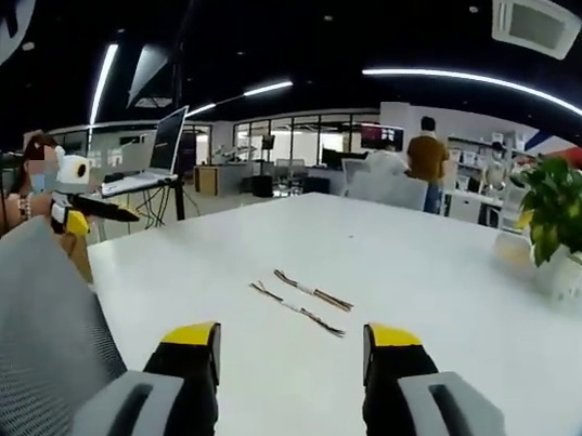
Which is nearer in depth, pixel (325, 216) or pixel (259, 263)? Pretty sure it's pixel (259, 263).
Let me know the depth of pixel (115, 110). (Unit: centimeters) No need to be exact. Around 418 centimeters.
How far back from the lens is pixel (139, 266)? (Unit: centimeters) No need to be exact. Looks like 40 centimeters.
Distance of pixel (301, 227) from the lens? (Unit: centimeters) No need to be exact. Roughly 70 centimeters.
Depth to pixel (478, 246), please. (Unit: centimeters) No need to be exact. It's about 57 centimeters away.
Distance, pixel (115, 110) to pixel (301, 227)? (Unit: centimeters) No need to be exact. That's roughly 640 centimeters.
